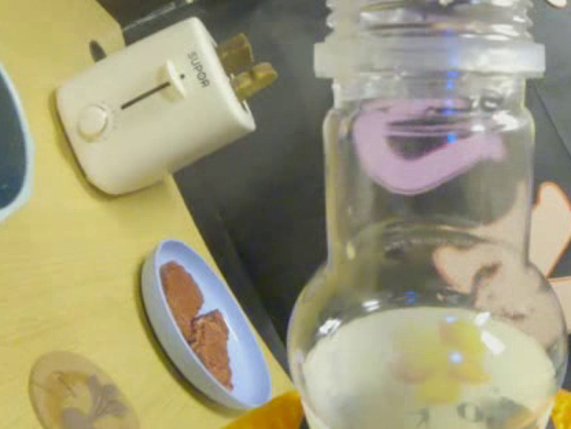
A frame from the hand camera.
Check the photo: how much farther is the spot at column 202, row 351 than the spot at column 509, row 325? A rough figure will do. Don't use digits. thirty-two centimetres
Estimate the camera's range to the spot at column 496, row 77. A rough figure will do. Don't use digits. seven centimetres
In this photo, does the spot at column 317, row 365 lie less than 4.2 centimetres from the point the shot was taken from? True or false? false
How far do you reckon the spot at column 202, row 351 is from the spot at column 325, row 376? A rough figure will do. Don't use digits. thirty-three centimetres
